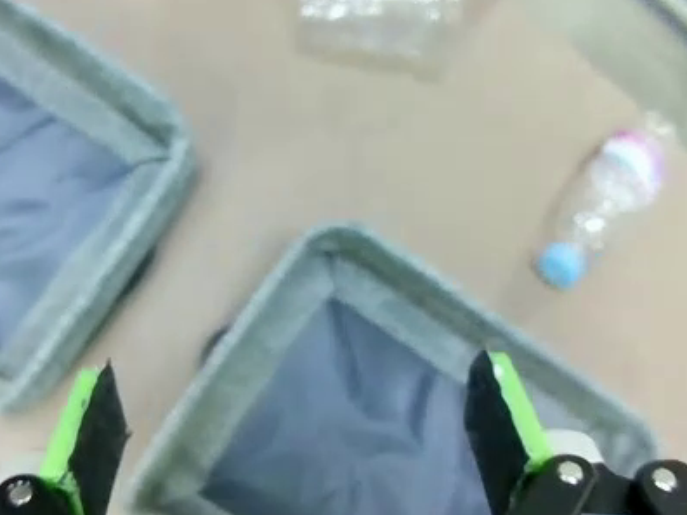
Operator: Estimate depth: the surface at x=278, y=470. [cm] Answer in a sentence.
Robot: The distance between the lens and the surface at x=278, y=470 is 40.2cm.
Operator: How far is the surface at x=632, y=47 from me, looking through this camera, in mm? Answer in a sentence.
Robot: Measured from the camera, the surface at x=632, y=47 is 1782mm away.
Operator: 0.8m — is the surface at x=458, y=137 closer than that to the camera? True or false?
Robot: True.
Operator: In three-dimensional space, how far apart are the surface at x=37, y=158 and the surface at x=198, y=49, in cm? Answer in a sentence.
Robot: The Euclidean distance from the surface at x=37, y=158 to the surface at x=198, y=49 measures 14.2cm.
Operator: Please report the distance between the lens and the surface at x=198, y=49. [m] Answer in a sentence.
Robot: The distance from the camera to the surface at x=198, y=49 is 0.441m.
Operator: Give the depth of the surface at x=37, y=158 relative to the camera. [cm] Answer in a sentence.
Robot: The depth of the surface at x=37, y=158 is 39.8cm.
